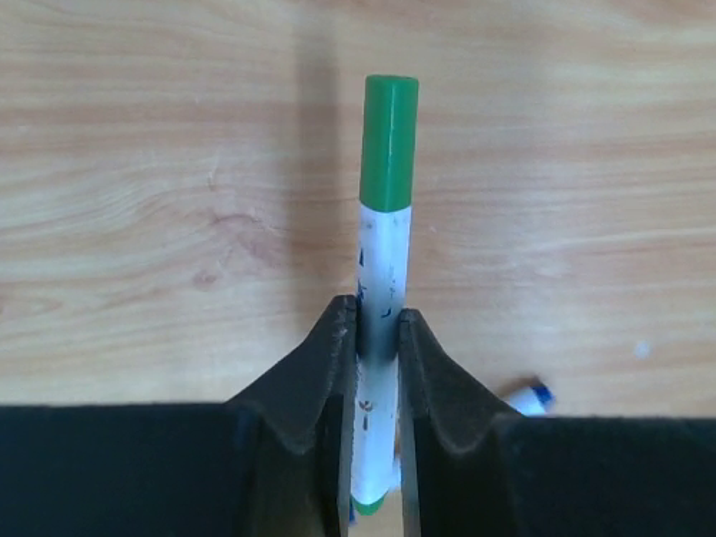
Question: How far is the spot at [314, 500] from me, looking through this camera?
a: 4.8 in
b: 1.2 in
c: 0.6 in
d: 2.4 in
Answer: d

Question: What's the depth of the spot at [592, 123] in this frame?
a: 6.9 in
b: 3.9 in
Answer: a

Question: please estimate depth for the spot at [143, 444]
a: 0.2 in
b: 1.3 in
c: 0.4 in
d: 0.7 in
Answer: b

